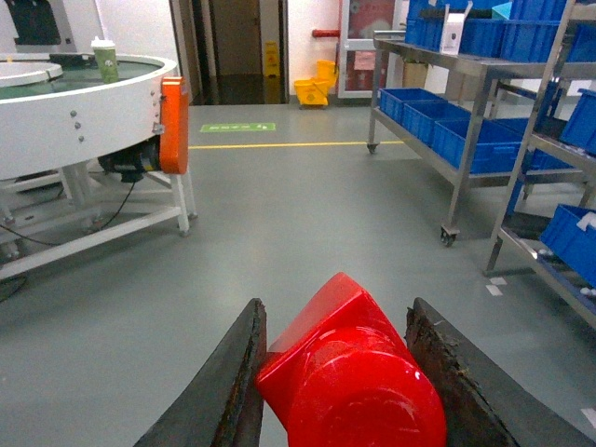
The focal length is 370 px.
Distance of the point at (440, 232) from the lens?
2.132 m
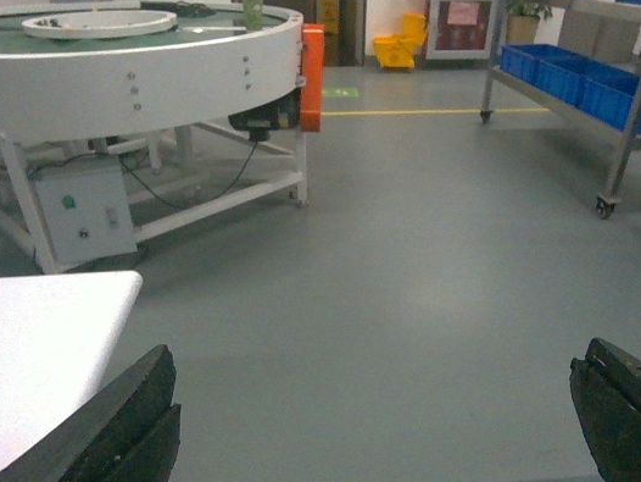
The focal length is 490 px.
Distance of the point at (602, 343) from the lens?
0.093 m
